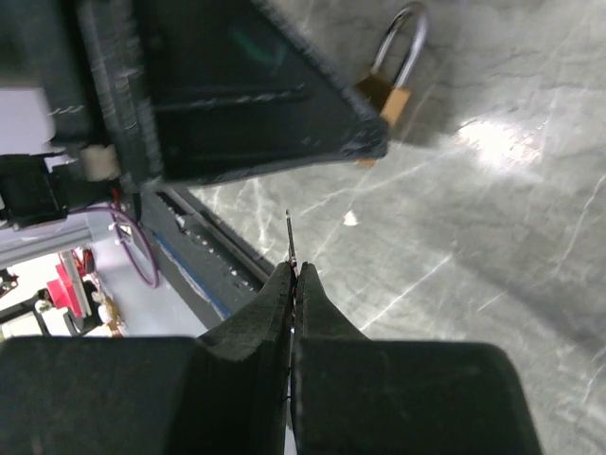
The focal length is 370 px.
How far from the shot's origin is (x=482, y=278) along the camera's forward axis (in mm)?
152

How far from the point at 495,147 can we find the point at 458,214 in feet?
0.101

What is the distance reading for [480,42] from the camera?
126 millimetres

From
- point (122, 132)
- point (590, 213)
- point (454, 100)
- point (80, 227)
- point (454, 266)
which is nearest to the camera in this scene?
point (122, 132)

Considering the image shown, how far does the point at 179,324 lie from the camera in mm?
500

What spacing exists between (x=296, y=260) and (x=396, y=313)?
7.9 centimetres

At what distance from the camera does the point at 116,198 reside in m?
0.501

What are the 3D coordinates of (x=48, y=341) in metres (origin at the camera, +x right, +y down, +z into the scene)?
(-0.024, 0.011, 0.034)

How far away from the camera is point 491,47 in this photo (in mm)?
124

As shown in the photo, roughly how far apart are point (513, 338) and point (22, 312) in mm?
1559

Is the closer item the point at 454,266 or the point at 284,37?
the point at 284,37

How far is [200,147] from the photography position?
0.387 feet

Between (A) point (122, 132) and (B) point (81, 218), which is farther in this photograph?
(B) point (81, 218)

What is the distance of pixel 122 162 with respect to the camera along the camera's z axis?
0.329 feet

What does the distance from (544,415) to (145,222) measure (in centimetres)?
45.1

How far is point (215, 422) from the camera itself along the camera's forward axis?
0.139 feet

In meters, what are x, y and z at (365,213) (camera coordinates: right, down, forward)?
(0.028, -0.006, 0.190)

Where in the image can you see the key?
(290, 237)
